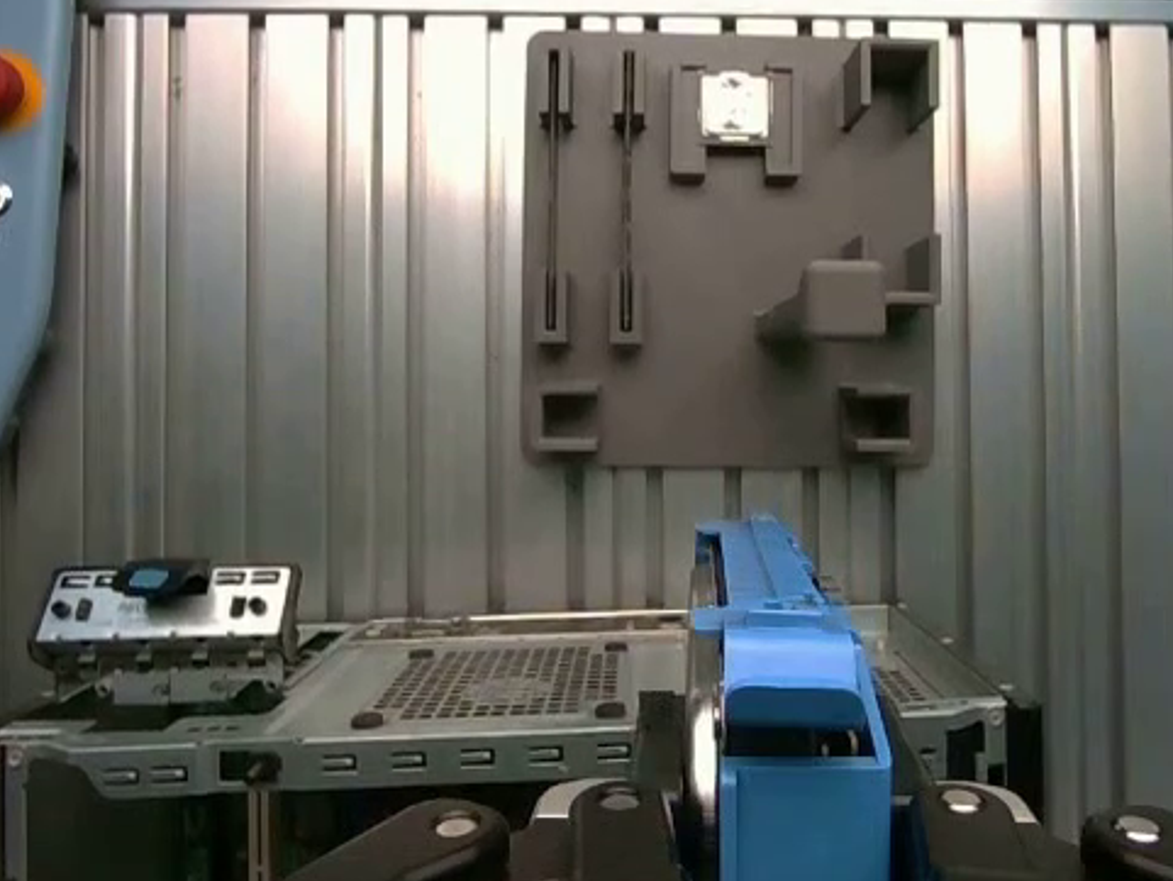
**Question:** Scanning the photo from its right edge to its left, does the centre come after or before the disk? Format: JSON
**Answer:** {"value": "after"}

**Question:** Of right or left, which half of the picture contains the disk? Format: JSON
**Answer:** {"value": "right"}

